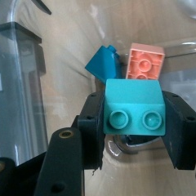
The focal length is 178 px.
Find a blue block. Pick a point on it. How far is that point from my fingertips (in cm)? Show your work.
Where the fingertips would meet: pixel (128, 108), depth ≈ 11.2 cm
Blue block: pixel (104, 64), depth ≈ 16.9 cm
Forward = object depth − fingertip depth = 16.9 − 11.2 = 5.7 cm
Right of the fingertips ≈ -1.8 cm
Down from the fingertips ≈ -3.8 cm
Straight-line distance = √(forward² + right² + down²) = √(5.7² + (-1.8)² + (-3.8)²) = 7.1 cm
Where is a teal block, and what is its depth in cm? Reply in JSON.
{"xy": [135, 107], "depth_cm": 9.6}
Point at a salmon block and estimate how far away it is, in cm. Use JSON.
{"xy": [145, 61], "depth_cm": 17.0}
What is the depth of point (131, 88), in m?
0.115
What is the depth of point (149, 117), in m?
0.096
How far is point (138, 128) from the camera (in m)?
0.097
